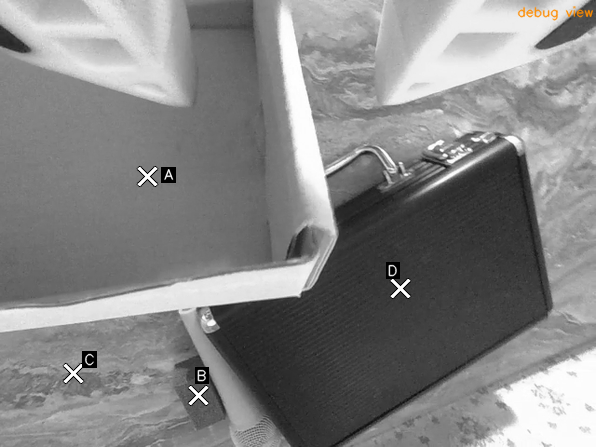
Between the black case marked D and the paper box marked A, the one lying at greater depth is the black case.
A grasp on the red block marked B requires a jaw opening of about 1.3 inches.
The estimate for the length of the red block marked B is 2.6 inches.
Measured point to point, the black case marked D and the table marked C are 11.7 inches apart.
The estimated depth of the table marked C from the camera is 12.7 inches.
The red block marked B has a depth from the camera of 13.0 inches.
